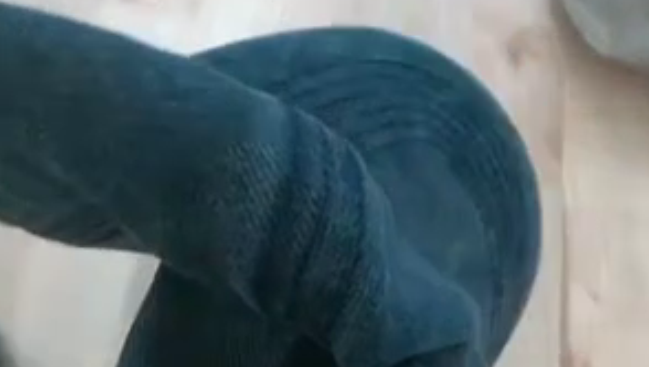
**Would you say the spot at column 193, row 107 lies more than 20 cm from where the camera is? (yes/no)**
no

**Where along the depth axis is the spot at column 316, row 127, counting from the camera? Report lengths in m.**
around 0.102 m

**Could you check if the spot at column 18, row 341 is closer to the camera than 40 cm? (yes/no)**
yes

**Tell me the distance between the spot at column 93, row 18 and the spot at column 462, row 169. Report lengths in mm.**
around 279 mm

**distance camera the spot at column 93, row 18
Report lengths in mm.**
around 354 mm

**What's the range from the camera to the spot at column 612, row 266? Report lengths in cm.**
around 33.6 cm

